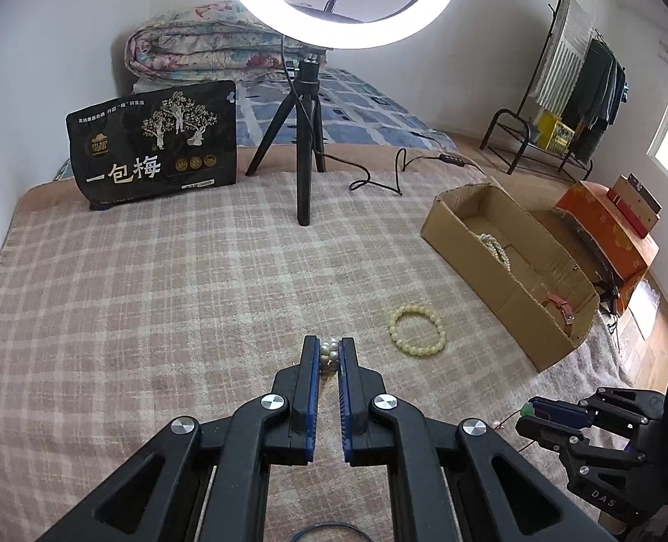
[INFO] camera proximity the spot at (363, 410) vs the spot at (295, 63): The spot at (363, 410)
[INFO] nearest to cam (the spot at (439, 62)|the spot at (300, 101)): The spot at (300, 101)
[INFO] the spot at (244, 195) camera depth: 0.37 m
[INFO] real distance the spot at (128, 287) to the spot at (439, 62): 1.98 m
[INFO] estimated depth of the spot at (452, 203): 0.38 m
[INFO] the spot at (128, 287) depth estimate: 0.24 m
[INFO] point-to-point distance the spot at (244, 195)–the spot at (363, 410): 0.35 m
